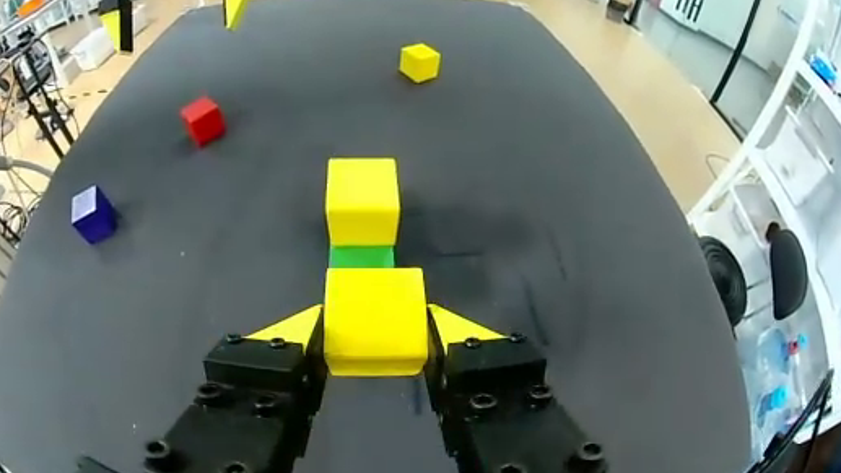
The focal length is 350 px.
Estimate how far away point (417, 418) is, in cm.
15.5
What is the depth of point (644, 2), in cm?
284.0
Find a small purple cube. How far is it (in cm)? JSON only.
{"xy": [93, 216], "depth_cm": 19.4}
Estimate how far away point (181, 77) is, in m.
0.36
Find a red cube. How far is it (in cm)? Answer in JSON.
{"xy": [202, 116], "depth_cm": 26.9}
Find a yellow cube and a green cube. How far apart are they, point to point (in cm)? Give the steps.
Yellow cube: at (361, 184), depth ≈ 14.6 cm
Green cube: at (361, 257), depth ≈ 15.6 cm
Offset across the image ≈ 3.4 cm
Depth offset = 15.6 - 14.6 = 1.0 cm
Distance = √(offset across the image² + depth offset²) = √(3.4² + 1.0²) = 3.5 cm
